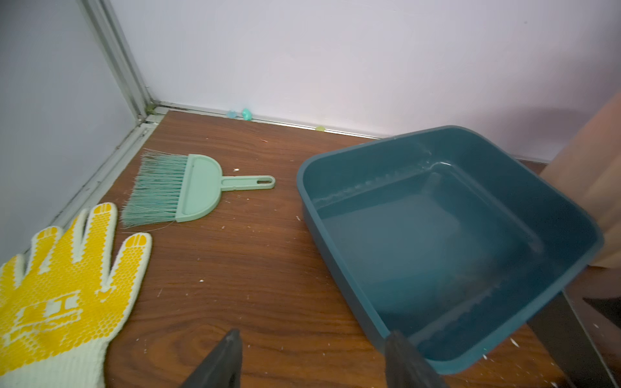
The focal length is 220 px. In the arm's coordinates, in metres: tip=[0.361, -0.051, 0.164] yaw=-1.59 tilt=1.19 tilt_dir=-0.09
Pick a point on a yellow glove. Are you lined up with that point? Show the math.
Yellow glove: pixel (65, 303)
Going straight down, the gripper lands at: (286, 376)
Offset right in the image ≈ -0.220 m
Offset up in the image ≈ 0.053 m
Image right, in the arm's axes = (cos(yaw), sin(yaw)) = (cos(-1.59), sin(-1.59)) = (-0.019, -1.000)
Image up, in the arm's axes = (-sin(yaw), cos(yaw)) = (1.000, -0.019)
Move = offset right * image right + offset up * image up = -0.220 * (-0.019, -1.000) + 0.053 * (1.000, -0.019) = (0.057, 0.219) m
Target = tip + move = (0.361, -0.051) + (0.057, 0.219) = (0.418, 0.168) m
Length of the move = sqrt(0.057^2 + 0.219^2) = 0.226 m
Lined up (within 0.02 m)? 0.226 >= 0.02, so no
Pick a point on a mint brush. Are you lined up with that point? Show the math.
Mint brush: pixel (179, 185)
Going straight down, the gripper lands at: (286, 376)
Offset right in the image ≈ -0.173 m
Offset up in the image ≈ 0.216 m
Image right, in the arm's axes = (cos(yaw), sin(yaw)) = (cos(-1.59), sin(-1.59)) = (-0.019, -1.000)
Image up, in the arm's axes = (-sin(yaw), cos(yaw)) = (1.000, -0.019)
Move = offset right * image right + offset up * image up = -0.173 * (-0.019, -1.000) + 0.216 * (1.000, -0.019) = (0.219, 0.169) m
Target = tip + move = (0.361, -0.051) + (0.219, 0.169) = (0.580, 0.118) m
Length of the move = sqrt(0.219^2 + 0.169^2) = 0.277 m
Lined up (within 0.02 m)? 0.277 >= 0.02, so no
